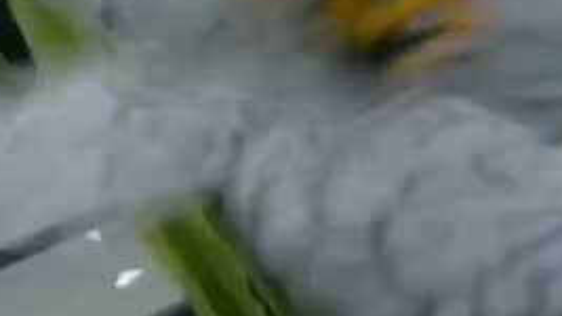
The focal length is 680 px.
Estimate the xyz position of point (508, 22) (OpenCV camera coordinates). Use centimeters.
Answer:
(2.3, -1.4, 6.7)

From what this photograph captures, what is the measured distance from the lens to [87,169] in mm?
68

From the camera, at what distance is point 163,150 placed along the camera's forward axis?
0.068 m

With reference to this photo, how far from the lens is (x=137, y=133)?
68 millimetres

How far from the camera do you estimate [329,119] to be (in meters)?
0.067

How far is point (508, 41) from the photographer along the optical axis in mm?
67

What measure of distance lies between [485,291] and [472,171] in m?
0.010

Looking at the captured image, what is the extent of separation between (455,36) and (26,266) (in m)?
1.709

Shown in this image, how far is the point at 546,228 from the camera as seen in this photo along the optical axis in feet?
0.189

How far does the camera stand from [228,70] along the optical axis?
7.2 cm

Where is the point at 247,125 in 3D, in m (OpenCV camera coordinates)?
(-0.003, -0.003, 0.068)

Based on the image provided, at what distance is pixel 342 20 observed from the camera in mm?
71

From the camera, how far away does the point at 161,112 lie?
6.9 cm

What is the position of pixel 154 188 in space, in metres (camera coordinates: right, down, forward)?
(-0.011, 0.003, 0.068)

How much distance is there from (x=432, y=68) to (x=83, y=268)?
164.6 centimetres

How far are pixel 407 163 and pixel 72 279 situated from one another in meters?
1.640
